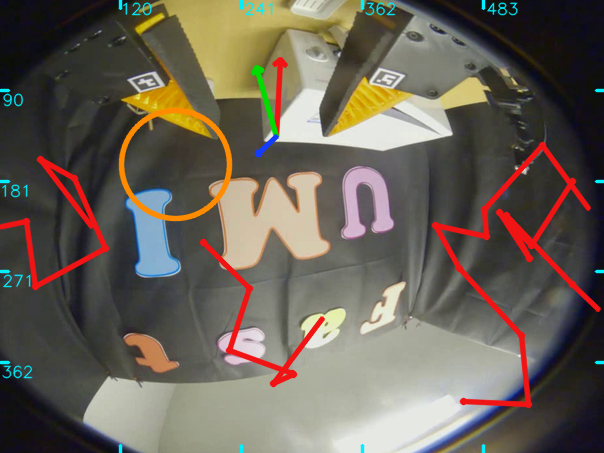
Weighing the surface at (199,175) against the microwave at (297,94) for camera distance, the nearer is the microwave at (297,94).
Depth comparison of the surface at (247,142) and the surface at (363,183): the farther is the surface at (363,183).
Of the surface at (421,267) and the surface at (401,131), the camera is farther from the surface at (421,267).
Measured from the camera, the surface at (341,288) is 82.4 cm away.
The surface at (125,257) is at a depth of 47.8 cm.
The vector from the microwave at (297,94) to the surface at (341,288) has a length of 77.9 cm.
